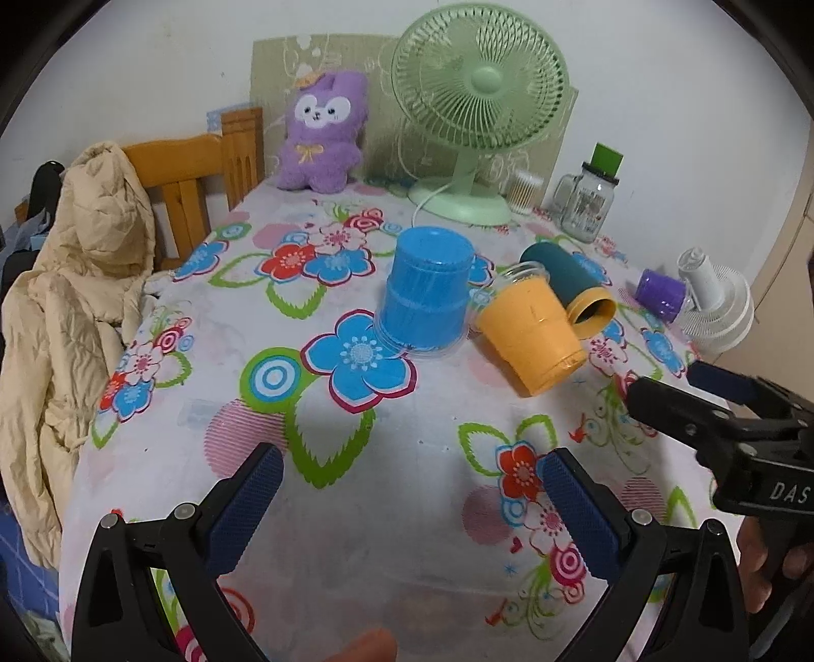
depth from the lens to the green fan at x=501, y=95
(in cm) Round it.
25 cm
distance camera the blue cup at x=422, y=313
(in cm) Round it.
21 cm
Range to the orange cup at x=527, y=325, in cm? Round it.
20 cm
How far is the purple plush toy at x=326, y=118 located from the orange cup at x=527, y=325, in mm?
426 mm
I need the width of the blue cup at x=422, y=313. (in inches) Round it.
2 in
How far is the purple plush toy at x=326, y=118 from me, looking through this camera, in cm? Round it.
36 cm
